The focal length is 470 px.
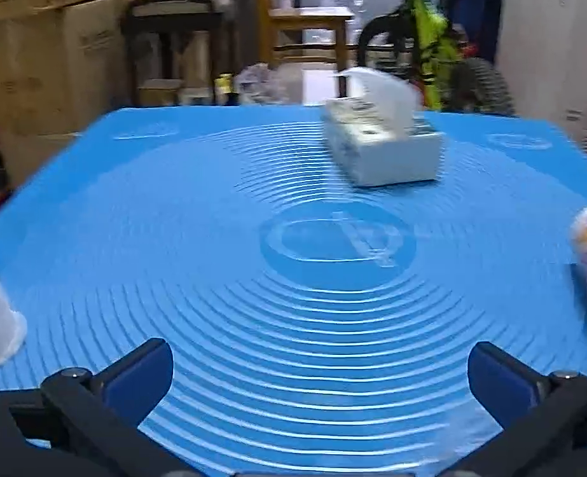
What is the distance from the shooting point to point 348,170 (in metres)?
0.458

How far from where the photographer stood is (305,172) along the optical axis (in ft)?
1.563

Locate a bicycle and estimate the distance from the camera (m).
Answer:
[423,27], 1.245 m

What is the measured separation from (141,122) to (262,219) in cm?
32.2

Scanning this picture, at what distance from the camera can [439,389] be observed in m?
0.247

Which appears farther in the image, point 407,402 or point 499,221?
point 499,221

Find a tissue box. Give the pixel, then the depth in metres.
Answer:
(382, 144), 0.426 metres

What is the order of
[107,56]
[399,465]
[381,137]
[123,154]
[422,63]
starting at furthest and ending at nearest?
[422,63]
[107,56]
[123,154]
[381,137]
[399,465]

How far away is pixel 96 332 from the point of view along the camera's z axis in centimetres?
28.8

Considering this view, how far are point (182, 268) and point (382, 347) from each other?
160 mm

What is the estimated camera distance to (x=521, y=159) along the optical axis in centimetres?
51.0

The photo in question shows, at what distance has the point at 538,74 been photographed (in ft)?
4.570

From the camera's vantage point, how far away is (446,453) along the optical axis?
212mm

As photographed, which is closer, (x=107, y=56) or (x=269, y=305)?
(x=269, y=305)

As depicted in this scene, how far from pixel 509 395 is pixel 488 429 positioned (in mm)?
139

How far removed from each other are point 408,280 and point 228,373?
5.72 inches

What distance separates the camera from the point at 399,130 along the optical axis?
1.418 ft

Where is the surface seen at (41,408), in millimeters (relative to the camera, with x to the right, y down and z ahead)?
(-54, 36, 85)

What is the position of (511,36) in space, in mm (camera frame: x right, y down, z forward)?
(845, -795, 1602)
